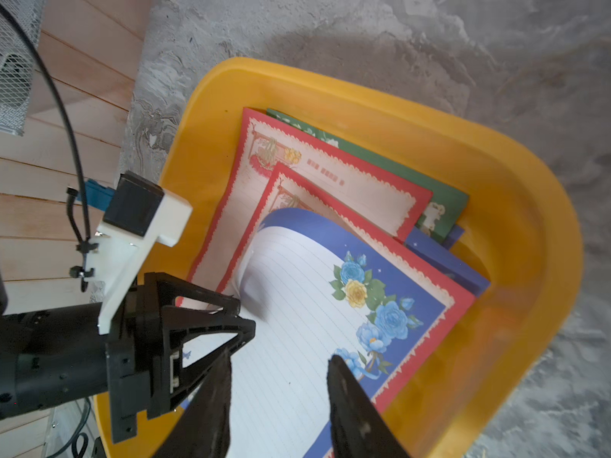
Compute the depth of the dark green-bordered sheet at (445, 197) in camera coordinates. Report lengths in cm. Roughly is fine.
About 17 cm.

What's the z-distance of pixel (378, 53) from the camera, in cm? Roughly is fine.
20 cm, roughly.

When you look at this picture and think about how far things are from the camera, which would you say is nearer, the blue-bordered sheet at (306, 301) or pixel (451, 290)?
Pixel (451, 290) is nearer.

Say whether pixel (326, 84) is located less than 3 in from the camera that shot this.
no

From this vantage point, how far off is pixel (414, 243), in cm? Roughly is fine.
17 cm or so.

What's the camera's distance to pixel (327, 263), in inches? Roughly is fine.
It's about 8 in away.

